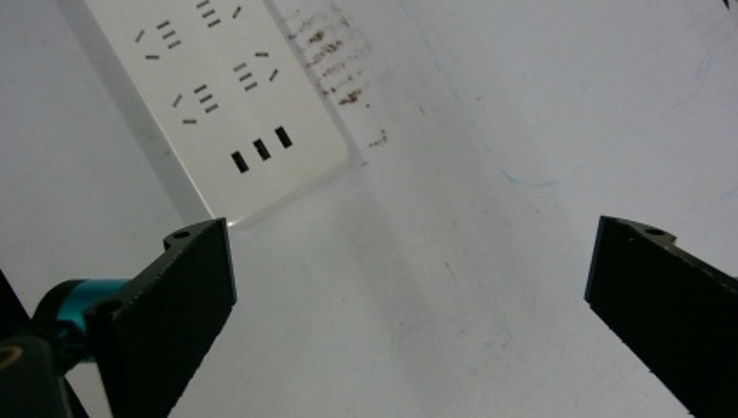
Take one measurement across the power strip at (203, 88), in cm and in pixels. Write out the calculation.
Actual size ~ 8.7 cm
Opposite edges: (153, 119), (286, 39)
Size in pixels = sqrt((286 - 153)**2 + (119 - 39)**2) = 155 px
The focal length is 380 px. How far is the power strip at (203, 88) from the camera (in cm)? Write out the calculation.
Distance = focal length * actual size / size in pixels = 380 * 8.7 / 155 = 21.3 cm
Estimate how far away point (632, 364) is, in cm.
25.1
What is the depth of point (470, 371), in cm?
24.4
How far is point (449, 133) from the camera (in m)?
0.248
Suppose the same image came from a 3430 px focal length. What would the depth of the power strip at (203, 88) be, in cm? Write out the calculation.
Distance = focal length * actual size / size in pixels = 3430 * 8.7 / 155 = 192.5 cm
